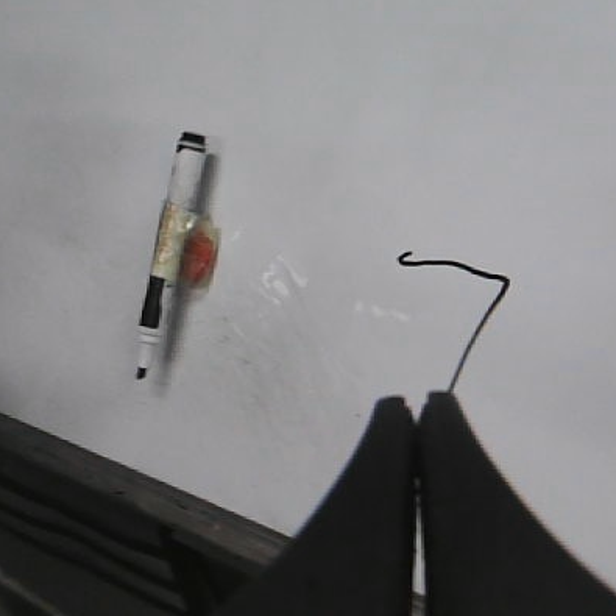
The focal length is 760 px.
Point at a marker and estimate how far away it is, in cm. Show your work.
Position in the image: (178, 217)
Edge pixels: (141, 377), (197, 134)
Size in the image = √((197 - 141)² + (377 - 134)²) = 249 px
Actual size ≈ 13.5 cm
Depth = focal length · actual size / size in the image = 760 · 13.5 / 249 = 41.2 cm
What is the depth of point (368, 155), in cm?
39.4
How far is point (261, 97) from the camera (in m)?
0.433
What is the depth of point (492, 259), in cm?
35.3
